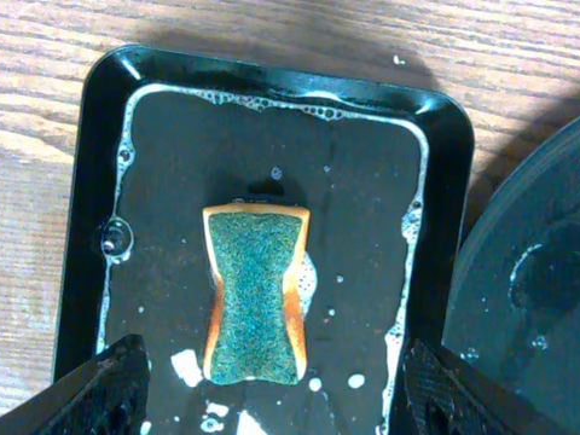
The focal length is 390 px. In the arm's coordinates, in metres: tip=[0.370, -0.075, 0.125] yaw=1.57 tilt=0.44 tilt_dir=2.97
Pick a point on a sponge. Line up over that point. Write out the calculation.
Sponge: at (256, 294)
Going straight down, the gripper lands at: (260, 282)
Offset right in the picture ~ -0.002 m
Offset up in the picture ~ -0.005 m
Picture right, in the arm's axes = (cos(yaw), sin(yaw)) = (cos(1.57), sin(1.57)) = (0.001, 1.000)
Picture up, in the arm's axes = (-sin(yaw), cos(yaw)) = (-1.000, 0.001)
Move = offset right * picture right + offset up * picture up = -0.002 * (0.001, 1.000) + (-0.005) * (-1.000, 0.001) = (0.005, -0.002) m
New position = tip + move = (0.370, -0.075) + (0.005, -0.002) = (0.375, -0.077) m
Length of the move = sqrt(0.005**2 + (-0.002)**2) = 0.005 m
Lined up already (within 0.02 m)? 0.005 < 0.02, so yes
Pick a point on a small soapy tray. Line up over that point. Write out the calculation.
Small soapy tray: at (81, 218)
Going straight down, the gripper lands at: (260, 282)
Offset right in the picture ~ -0.086 m
Offset up in the picture ~ 0.031 m
Picture right, in the arm's axes = (cos(yaw), sin(yaw)) = (cos(1.57), sin(1.57)) = (0.001, 1.000)
Picture up, in the arm's axes = (-sin(yaw), cos(yaw)) = (-1.000, 0.001)
Move = offset right * picture right + offset up * picture up = -0.086 * (0.001, 1.000) + 0.031 * (-1.000, 0.001) = (-0.031, -0.086) m
New position = tip + move = (0.370, -0.075) + (-0.031, -0.086) = (0.339, -0.161) m
Length of the move = sqrt((-0.031)**2 + (-0.086)**2) = 0.091 m
Lined up already (within 0.02 m)? 0.091 >= 0.02, so no
